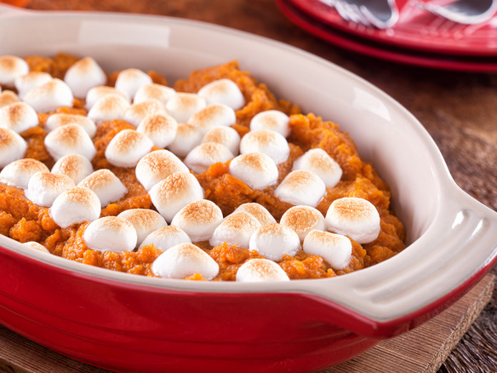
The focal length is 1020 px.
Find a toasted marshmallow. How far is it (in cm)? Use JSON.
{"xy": [185, 262], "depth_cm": 30.8}
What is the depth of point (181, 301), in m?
0.28
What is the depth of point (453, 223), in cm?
31.3
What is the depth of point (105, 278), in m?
0.28
